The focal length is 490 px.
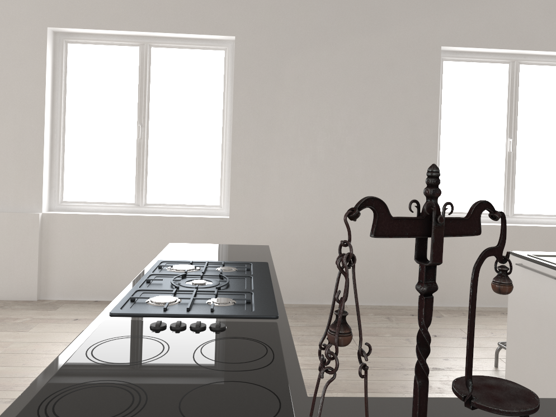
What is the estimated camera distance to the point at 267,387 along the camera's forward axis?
3.51 feet

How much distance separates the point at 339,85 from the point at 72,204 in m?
2.89

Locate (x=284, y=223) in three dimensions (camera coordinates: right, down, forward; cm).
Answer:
(6, 15, 489)

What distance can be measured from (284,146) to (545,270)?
107 inches

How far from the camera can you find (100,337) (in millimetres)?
1323

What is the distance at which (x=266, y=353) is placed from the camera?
49.4 inches

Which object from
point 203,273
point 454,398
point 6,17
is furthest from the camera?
point 6,17

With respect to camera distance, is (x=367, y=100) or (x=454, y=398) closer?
(x=454, y=398)

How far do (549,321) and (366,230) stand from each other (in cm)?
240

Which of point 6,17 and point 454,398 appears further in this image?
point 6,17

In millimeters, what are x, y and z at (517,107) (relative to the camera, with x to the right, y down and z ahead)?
(2507, -1058, 5110)

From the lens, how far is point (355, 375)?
333 cm

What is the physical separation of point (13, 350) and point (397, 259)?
3.41 meters

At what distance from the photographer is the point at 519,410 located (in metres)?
0.86

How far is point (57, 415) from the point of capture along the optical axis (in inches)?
36.5

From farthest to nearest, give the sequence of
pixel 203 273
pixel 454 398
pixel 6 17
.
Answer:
pixel 6 17 → pixel 203 273 → pixel 454 398

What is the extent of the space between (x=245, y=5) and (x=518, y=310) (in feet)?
11.6

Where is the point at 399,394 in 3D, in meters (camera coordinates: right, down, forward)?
(0.73, 1.12, 3.08)

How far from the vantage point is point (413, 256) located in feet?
16.4

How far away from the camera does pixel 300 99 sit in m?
4.79

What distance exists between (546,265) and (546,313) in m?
0.25

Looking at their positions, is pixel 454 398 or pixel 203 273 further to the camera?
pixel 203 273

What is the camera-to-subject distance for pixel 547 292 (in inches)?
104
